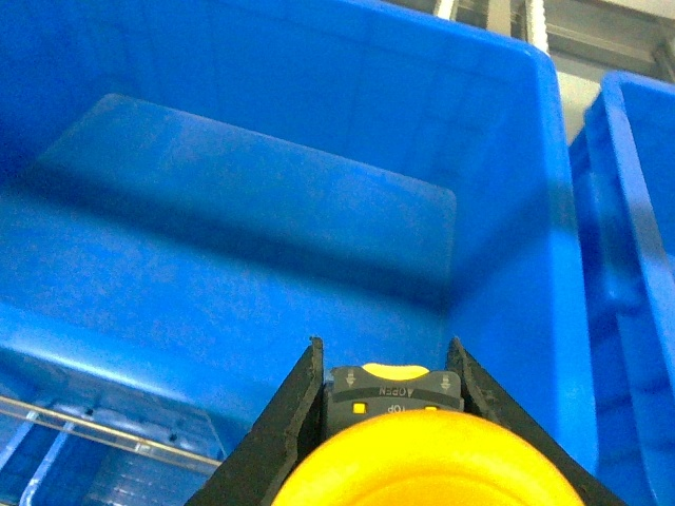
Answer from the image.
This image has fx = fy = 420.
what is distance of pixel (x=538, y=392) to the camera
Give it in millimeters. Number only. 180
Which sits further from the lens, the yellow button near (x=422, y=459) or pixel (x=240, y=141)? pixel (x=240, y=141)
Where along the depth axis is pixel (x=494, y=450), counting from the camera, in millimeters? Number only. 61
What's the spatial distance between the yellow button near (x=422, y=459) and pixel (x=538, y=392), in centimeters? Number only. 14.2
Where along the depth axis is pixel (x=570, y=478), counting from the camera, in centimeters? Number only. 6.2
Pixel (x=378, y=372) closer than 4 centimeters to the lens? No.
